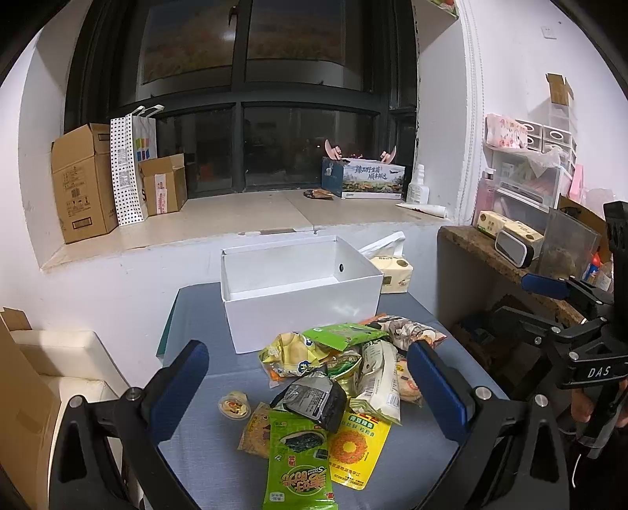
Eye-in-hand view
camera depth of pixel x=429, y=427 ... 276 mm
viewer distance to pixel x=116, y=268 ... 502 mm
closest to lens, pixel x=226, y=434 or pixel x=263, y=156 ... Pixel x=226, y=434
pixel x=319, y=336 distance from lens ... 355 mm
